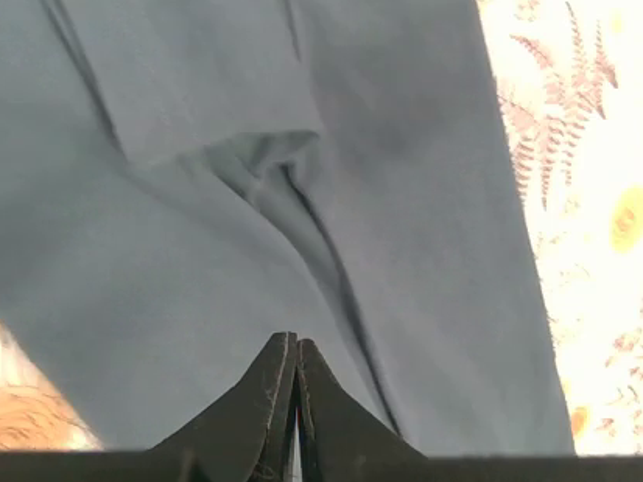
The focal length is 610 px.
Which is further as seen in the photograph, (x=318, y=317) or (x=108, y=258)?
(x=318, y=317)

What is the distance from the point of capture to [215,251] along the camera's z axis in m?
0.236

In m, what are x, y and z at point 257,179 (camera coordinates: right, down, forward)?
(-0.024, -0.023, 0.231)

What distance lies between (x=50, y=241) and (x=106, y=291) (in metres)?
0.026

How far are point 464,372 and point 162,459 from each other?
321 mm

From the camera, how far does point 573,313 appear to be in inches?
15.07

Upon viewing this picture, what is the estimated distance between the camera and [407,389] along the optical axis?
0.313 m

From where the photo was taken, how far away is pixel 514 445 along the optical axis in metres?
0.374

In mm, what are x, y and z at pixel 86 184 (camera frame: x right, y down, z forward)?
(-80, -19, 204)

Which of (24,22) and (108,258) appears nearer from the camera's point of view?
(24,22)

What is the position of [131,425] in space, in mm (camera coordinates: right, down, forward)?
(-73, 71, 228)

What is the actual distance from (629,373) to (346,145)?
0.307 m

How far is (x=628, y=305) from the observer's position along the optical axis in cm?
41.6

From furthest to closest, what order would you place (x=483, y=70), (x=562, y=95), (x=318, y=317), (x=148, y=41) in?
1. (x=562, y=95)
2. (x=483, y=70)
3. (x=318, y=317)
4. (x=148, y=41)

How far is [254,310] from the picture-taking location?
0.250m

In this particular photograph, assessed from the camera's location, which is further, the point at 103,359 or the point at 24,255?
the point at 103,359

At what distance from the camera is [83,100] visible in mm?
199

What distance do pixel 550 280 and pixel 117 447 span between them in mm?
258

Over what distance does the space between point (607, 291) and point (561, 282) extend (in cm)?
5.3

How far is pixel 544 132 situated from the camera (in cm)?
33.0

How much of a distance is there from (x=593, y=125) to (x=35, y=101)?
293 mm

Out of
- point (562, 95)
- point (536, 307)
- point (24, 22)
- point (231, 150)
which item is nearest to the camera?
point (24, 22)

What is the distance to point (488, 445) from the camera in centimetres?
35.0
